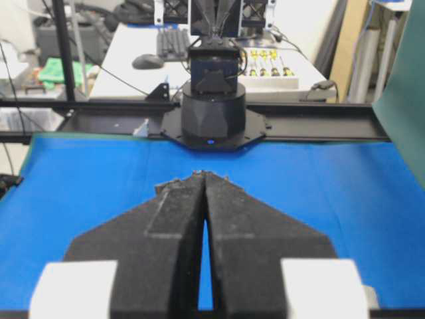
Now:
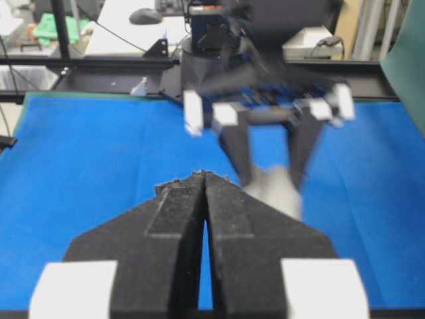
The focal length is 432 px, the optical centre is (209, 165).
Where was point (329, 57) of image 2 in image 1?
[324, 100]
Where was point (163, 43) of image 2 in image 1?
[165, 87]
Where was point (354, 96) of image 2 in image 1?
[348, 137]
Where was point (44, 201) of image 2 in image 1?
[48, 237]
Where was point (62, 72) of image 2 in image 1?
[68, 114]
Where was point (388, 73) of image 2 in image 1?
[379, 115]
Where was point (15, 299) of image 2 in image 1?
out of view
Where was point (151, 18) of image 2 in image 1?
[153, 63]
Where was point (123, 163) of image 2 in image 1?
[125, 201]
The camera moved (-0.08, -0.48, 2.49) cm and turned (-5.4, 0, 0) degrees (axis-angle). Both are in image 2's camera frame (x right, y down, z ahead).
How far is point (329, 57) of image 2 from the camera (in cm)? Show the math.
Same point in image 1: (324, 100)
Lens distortion: small
Without the rotation = (324, 100) rotated by (5.4, 0, 0) degrees = (326, 58)
Shift in x = 326 - 329 = -3 px, too small to triangulate
Depth by eye ~ 115.8 cm
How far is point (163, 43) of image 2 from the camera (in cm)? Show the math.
Same point in image 1: (165, 87)
Lens distortion: small
Without the rotation = (165, 87) rotated by (5.4, 0, 0) degrees = (164, 44)
Shift in x = 164 - 163 = 1 px, too small to triangulate
Depth by eye ~ 92.9 cm
